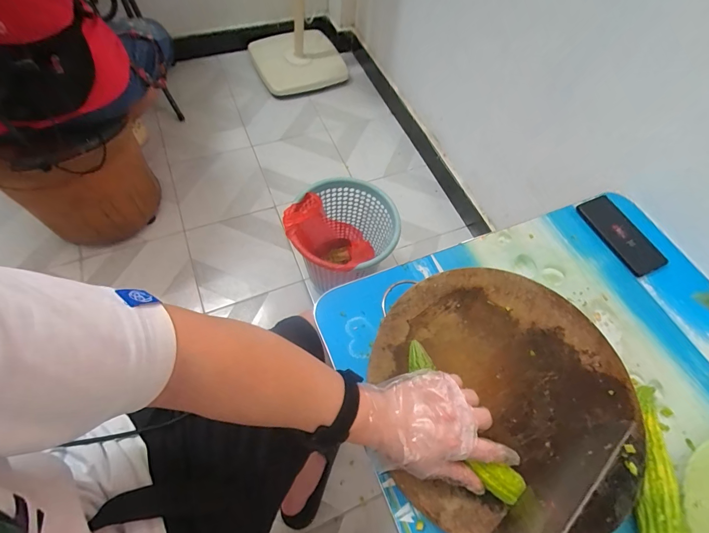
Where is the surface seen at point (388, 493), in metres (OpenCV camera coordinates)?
(0.042, 0.278, 0.440)

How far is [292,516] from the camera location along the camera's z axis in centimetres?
75.0

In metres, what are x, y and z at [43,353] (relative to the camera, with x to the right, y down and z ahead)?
(-0.175, 0.049, 0.201)

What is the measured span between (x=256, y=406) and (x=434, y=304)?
29.1 centimetres

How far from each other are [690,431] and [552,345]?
0.725ft

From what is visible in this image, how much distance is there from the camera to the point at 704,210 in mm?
610

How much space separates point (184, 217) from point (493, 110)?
1063mm

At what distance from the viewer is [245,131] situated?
1.361 m

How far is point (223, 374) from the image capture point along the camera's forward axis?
28.2cm

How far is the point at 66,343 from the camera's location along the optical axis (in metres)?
0.211

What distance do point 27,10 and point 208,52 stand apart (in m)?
1.229

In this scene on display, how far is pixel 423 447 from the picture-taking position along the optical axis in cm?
36.8

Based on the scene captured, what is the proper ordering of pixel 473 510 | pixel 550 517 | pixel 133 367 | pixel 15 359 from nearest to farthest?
pixel 15 359
pixel 133 367
pixel 550 517
pixel 473 510

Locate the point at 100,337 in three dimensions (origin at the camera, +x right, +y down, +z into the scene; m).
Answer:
(-0.160, 0.045, 0.226)

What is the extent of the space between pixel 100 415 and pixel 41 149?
2.454ft

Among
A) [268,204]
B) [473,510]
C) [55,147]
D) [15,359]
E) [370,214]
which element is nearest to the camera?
[15,359]

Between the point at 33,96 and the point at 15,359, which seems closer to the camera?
the point at 15,359

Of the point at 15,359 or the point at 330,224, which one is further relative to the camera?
the point at 330,224

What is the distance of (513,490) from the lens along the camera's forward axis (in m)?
0.377

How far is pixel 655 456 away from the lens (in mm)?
438

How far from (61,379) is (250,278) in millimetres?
895

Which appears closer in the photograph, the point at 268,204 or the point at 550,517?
the point at 550,517

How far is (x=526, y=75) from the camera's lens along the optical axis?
3.364 ft
